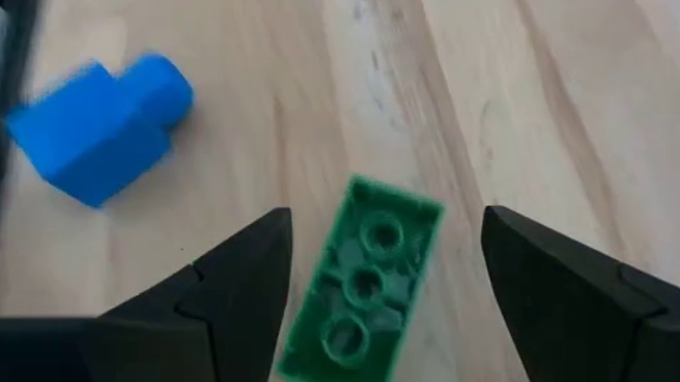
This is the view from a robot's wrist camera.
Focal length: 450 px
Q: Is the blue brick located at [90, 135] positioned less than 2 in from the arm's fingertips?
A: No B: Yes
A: A: No
